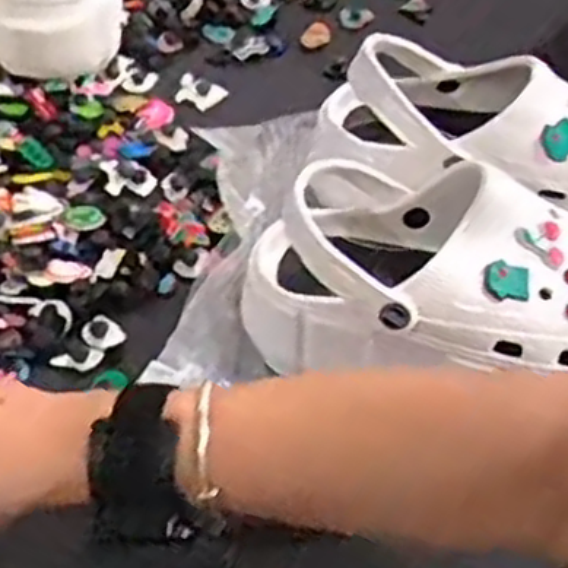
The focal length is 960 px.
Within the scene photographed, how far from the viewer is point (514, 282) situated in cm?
50.0

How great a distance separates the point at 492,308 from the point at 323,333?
9.0cm

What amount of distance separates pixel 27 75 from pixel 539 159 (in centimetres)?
37.6

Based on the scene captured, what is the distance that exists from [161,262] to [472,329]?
21.3 centimetres

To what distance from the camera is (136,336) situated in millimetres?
582

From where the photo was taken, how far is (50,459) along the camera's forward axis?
399 millimetres

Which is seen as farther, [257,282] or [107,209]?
[107,209]

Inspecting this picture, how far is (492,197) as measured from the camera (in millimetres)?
514

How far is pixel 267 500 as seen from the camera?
399mm

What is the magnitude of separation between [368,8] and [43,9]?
28.8 cm

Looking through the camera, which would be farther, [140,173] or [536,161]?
[140,173]

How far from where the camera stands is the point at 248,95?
74.2cm

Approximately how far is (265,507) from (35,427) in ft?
0.337

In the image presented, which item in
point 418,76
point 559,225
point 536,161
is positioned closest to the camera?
point 559,225

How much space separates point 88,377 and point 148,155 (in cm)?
18.9

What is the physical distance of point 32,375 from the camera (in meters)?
0.561

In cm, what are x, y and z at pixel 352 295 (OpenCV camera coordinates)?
(3.5, 0.6, 49.4)

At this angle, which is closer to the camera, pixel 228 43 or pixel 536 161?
pixel 536 161

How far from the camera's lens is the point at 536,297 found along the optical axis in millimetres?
501

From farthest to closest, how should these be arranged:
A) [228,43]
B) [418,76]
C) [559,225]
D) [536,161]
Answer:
[228,43]
[418,76]
[536,161]
[559,225]

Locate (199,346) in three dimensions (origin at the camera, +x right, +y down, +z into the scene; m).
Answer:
(-0.047, 0.036, 0.546)

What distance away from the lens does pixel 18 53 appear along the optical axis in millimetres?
712

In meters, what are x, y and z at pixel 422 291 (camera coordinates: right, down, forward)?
(0.072, 0.004, 0.494)
